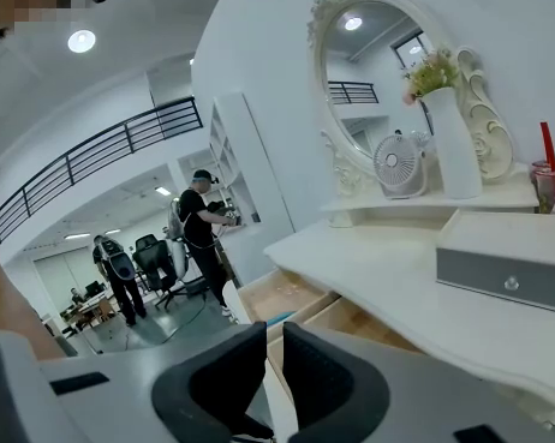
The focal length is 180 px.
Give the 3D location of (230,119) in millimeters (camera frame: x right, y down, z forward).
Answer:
(-376, -831, 1347)

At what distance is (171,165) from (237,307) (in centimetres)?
360.4

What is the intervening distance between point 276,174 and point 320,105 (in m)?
0.771

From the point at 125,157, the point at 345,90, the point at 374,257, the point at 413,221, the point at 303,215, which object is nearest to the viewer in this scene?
the point at 374,257

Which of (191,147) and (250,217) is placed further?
(191,147)

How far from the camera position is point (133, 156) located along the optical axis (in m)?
2.959

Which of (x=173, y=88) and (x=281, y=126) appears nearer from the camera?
(x=281, y=126)

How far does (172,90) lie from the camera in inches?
132.03

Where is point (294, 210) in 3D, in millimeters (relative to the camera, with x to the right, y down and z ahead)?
(136, -85, 1409)

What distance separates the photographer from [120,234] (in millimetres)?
3915

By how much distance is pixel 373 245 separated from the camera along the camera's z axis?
1.595ft

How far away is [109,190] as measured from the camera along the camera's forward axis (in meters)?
2.831

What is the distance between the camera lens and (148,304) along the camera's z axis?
2.831m

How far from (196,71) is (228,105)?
6.466ft

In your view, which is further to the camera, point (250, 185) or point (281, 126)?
point (250, 185)

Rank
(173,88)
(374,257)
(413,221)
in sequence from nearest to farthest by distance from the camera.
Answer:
(374,257)
(413,221)
(173,88)

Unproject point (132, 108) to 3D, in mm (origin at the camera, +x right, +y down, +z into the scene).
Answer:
(-3157, -2569, 3024)

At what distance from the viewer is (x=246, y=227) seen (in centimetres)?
184.7

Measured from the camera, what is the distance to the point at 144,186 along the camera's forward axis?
3712 mm

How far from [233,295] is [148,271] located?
2.410 metres

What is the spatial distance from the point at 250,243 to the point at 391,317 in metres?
1.274

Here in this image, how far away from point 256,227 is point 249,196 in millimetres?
512

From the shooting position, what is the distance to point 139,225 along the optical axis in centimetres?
409.0
